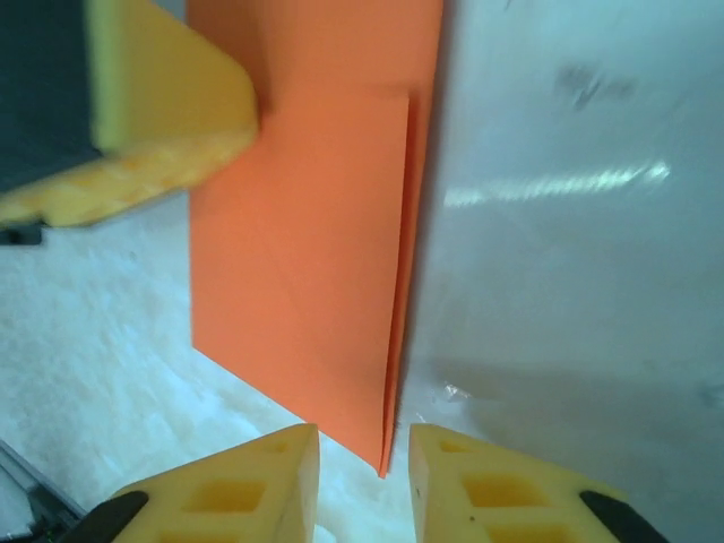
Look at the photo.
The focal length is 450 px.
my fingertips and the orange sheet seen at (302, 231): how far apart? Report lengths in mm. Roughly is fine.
56 millimeters
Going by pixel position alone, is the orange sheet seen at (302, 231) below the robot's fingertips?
no
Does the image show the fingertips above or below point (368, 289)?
below
